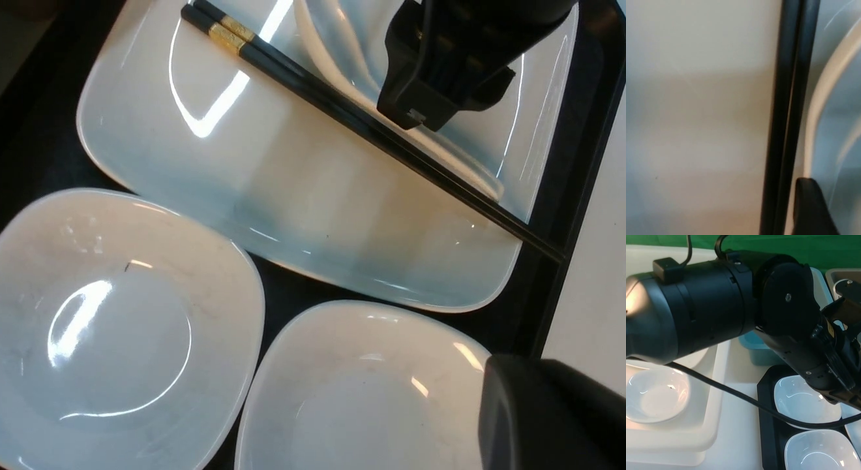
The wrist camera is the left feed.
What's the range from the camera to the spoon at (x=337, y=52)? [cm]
Roughly 33.3 centimeters from the viewpoint.

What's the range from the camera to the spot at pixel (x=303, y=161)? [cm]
Roughly 31.2 centimeters from the viewpoint.

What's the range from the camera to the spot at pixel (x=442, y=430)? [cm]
Roughly 28.8 centimeters from the viewpoint.

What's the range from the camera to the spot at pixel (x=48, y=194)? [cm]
Roughly 25.8 centimeters from the viewpoint.

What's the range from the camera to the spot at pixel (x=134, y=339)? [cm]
Roughly 27.2 centimeters from the viewpoint.

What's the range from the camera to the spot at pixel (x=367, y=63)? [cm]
Roughly 33.3 centimeters from the viewpoint.

